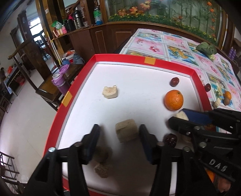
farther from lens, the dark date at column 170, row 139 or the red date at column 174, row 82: the red date
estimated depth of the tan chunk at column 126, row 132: 103 millimetres
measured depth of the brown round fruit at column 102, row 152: 101 millimetres
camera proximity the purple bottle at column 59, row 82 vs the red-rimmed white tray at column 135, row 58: the red-rimmed white tray
